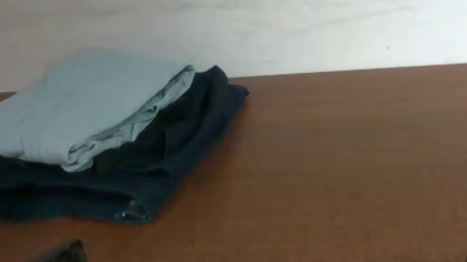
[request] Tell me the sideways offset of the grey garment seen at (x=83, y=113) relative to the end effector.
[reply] I'd say 209 mm to the left.
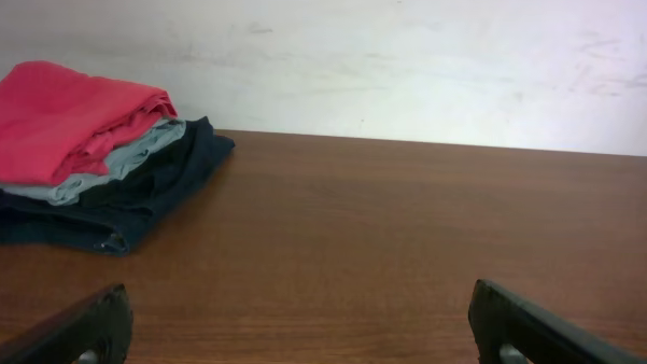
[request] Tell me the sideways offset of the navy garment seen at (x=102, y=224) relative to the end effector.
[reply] I'd say 190 mm to the left.
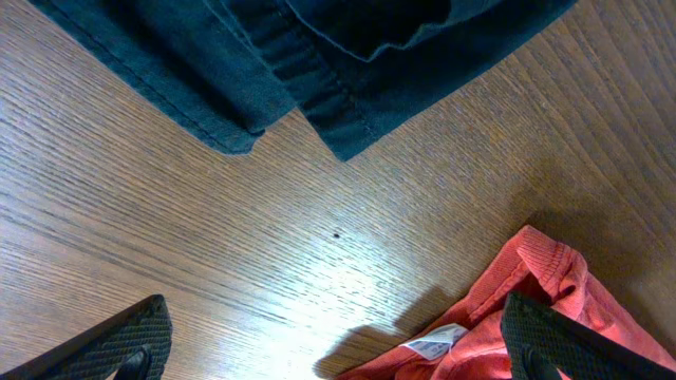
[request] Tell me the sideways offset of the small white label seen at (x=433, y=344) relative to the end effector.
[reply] I'd say 57 mm to the right.
